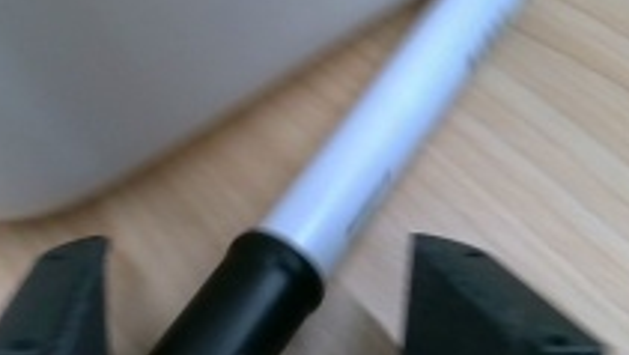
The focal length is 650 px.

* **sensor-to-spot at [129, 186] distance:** 12 centimetres
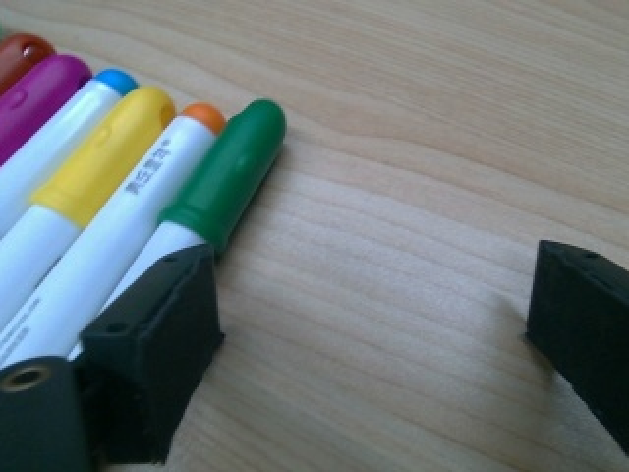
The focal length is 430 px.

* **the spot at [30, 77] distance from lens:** 12 centimetres
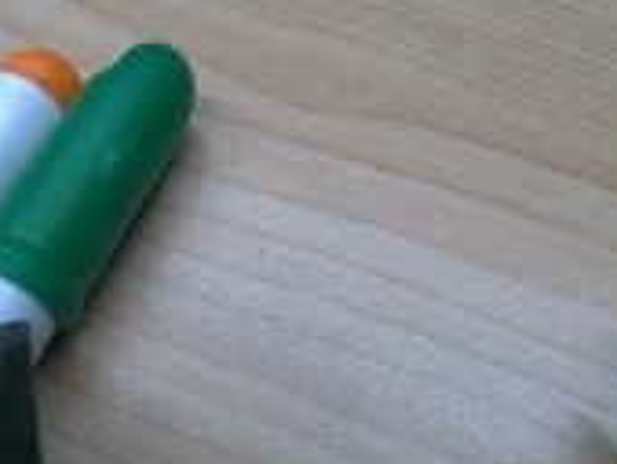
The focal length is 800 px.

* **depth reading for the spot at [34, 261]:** 10 centimetres
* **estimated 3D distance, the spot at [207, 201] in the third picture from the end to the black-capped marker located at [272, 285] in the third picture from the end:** 4 centimetres
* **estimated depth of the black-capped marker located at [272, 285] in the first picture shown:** 9 centimetres
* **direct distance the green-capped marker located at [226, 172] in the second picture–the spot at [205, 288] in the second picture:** 4 centimetres
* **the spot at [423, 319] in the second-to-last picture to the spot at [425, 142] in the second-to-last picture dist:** 6 centimetres
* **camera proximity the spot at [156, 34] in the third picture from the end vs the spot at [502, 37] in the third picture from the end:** the spot at [156, 34] in the third picture from the end
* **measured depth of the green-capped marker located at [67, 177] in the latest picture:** 11 centimetres
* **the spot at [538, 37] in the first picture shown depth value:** 16 centimetres
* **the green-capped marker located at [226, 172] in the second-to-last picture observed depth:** 11 centimetres
